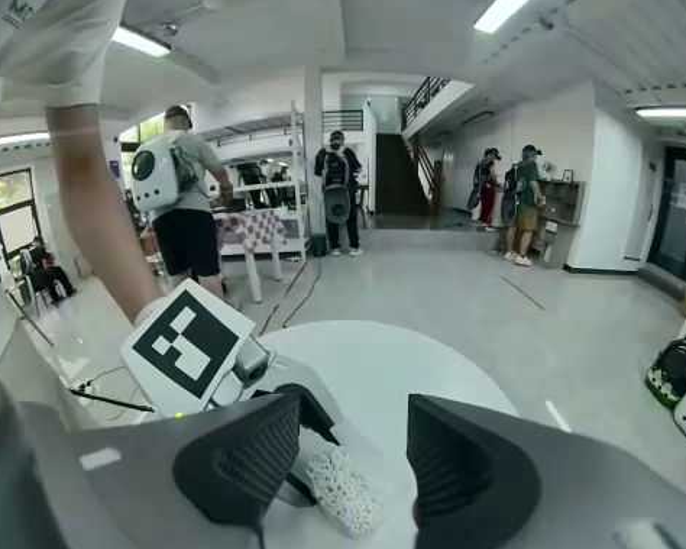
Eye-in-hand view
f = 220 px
The spot at pixel (327,290): more than 4.5 m from the lens or not? Yes or no?
Answer: no
dist the spot at pixel (284,280) to the spot at pixel (236,236)?
Answer: 0.83 m
From the camera's point of view, is the spot at pixel (304,141) more than 1 m away? Yes or no?
Answer: yes
